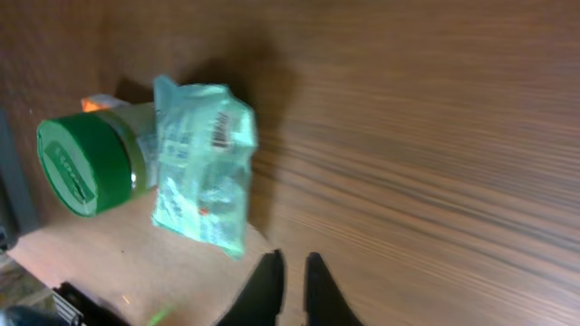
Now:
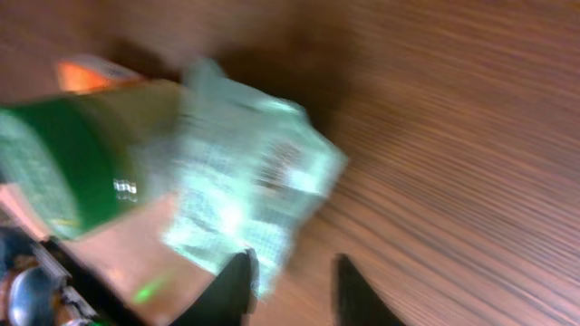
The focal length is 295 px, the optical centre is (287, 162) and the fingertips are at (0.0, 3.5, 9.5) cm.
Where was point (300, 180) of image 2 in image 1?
[237, 138]
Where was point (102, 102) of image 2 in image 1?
[113, 112]
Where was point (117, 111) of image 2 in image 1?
[121, 118]
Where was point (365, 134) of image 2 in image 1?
[279, 103]
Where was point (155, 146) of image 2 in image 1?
[147, 141]
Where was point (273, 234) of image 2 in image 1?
[230, 186]
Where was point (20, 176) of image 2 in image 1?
[55, 178]
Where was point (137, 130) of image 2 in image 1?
[136, 128]
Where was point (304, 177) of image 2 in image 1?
[239, 135]
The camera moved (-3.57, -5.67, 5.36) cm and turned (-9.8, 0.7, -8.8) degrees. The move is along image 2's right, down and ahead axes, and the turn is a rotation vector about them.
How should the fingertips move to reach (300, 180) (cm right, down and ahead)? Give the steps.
Same point in image 1: (237, 138)
Lens distortion: small
With the camera's turn undone = (237, 138) rotated by (9.8, -0.7, 8.8) degrees = (240, 78)
Disparity in y = 78 - 180 = -102 px
Pixels from centre = 78 - 162 = -84 px
Depth = (focal length · move down - pixels from centre · move ahead) / disparity = (295 · (-5.67) - (-84) · 5.36) / (-102) = (-1672.65 - (-450.24)) / (-102) = -1222.41 / (-102) = 12.0 cm
Right of the camera = (x - centre x) · depth / focal length = (300 - 287) · 12.0 / 295 = 0.5 cm
Down from the camera = (y - centre y) · depth / focal length = (180 - 162) · 12.0 / 295 = 0.7 cm
Offset = (right, down, depth) - fingertips = (0.5, 0.7, 12.0) - (0.0, 3.5, 9.5) = (0.5, -2.8, 2.5) cm
Between the fingers? no
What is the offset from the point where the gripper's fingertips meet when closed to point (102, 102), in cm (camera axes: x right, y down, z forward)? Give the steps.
Same point in image 1: (113, 112)
Lens distortion: small
With the camera's turn undone = (113, 112) rotated by (9.8, -0.7, 8.8) degrees = (113, 29)
Disparity in y = 29 - 102 = -73 px
Pixels from centre = 29 - 162 = -133 px
Depth = (focal length · move down - pixels from centre · move ahead) / disparity = (295 · (-5.67) - (-133) · 5.36) / (-73) = (-1672.65 - (-712.88)) / (-73) = -959.77 / (-73) = 13.1 cm
Right of the camera = (x - centre x) · depth / focal length = (102 - 287) · 13.1 / 295 = -8.2 cm
Down from the camera = (y - centre y) · depth / focal length = (102 - 162) · 13.1 / 295 = -2.7 cm
Offset = (right, down, depth) - fingertips = (-8.2, -2.7, 13.1) - (0.0, 3.5, 9.5) = (-8.2, -6.2, 3.6) cm
Between the fingers? no
